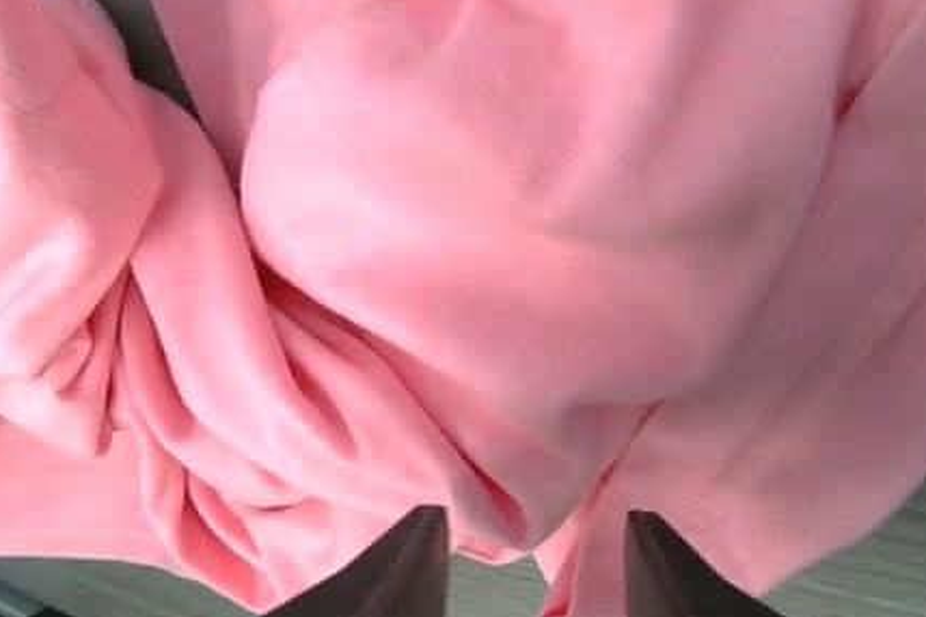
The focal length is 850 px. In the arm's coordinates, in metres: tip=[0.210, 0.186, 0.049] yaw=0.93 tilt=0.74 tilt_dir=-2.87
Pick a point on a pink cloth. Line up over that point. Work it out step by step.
Pink cloth: pixel (570, 218)
Where the gripper would land: (561, 504)
Gap right in the image ≈ 0.004 m
Gap up in the image ≈ 0.054 m
Image right, in the arm's axes = (cos(yaw), sin(yaw)) = (cos(0.93), sin(0.93)) = (0.598, 0.802)
Image up, in the arm's axes = (-sin(yaw), cos(yaw)) = (-0.802, 0.598)
Move = gap right × image right + gap up × image up = 0.004 × (0.598, 0.802) + 0.054 × (-0.802, 0.598) = (-0.041, 0.036) m
Goal = tip + move = (0.210, 0.186) + (-0.041, 0.036) = (0.169, 0.222) m
Length of the move = √((-0.041)² + 0.036²) = 0.055 m
Lined up already (within 0.02 m)? 0.055 ≥ 0.02, so no
